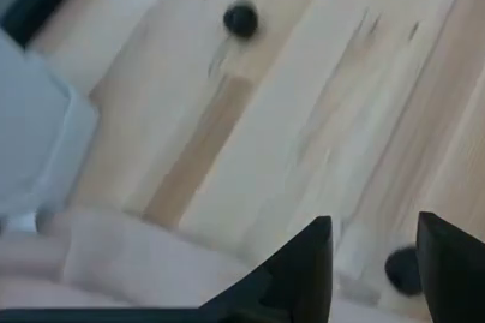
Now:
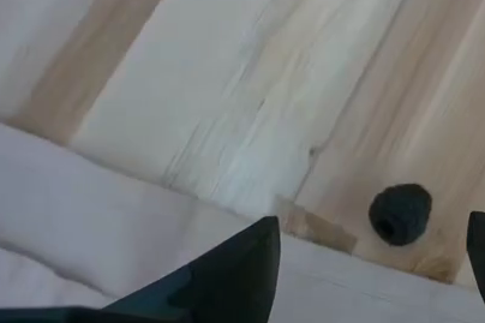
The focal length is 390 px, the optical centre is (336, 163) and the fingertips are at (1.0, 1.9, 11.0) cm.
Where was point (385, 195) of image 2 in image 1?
[394, 252]
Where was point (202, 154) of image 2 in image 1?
[262, 231]
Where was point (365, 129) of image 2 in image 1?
[382, 202]
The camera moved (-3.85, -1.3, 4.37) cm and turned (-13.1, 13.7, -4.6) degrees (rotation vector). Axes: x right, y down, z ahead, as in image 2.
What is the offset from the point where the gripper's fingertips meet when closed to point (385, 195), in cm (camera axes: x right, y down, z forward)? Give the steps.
In image 1: (394, 252)
Lens distortion: small
Without the rotation = (394, 252) rotated by (13.1, -13.7, 4.6) degrees = (296, 161)
Parallax in x = 296 - 385 = -89 px
Pixels from centre = 296 - 336 = -40 px
Depth = (focal length * move right - pixels from centre * move ahead) / parallax = (390 * (-3.85) - (-40) * 4.37) / (-89) = (-1501.5 - (-174.8)) / (-89) = -1326.7 / (-89) = 14.9 cm
Right of the camera = (x - centre x) * depth / focal length = (385 - 336) * 14.9 / 390 = 1.9 cm
Down from the camera = (y - centre y) * depth / focal length = (195 - 163) * 14.9 / 390 = 1.2 cm
From the fingertips = (right, down, depth) - fingertips = (1.9, 1.2, 14.9) - (1.0, 1.9, 11.0) = (0.9, -0.7, 3.9) cm
Is that point where the fingertips would close? no
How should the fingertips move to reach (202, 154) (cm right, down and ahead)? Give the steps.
In image 1: (262, 231)
Lens distortion: small
Without the rotation = (262, 231) rotated by (13.1, -13.7, 4.6) degrees = (158, 132)
Parallax in x = 158 - 202 = -44 px
Pixels from centre = 158 - 336 = -178 px
Depth = (focal length * move right - pixels from centre * move ahead) / parallax = (390 * (-3.85) - (-178) * 4.37) / (-44) = (-1501.5 - (-777.86)) / (-44) = -723.64 / (-44) = 16.4 cm
Right of the camera = (x - centre x) * depth / focal length = (202 - 336) * 16.4 / 390 = -5.6 cm
Down from the camera = (y - centre y) * depth / focal length = (154 - 163) * 16.4 / 390 = -0.4 cm
From the fingertips = (right, down, depth) - fingertips = (-5.6, -0.4, 16.4) - (1.0, 1.9, 11.0) = (-6.6, -2.3, 5.4) cm
Is that point where the fingertips would close? no
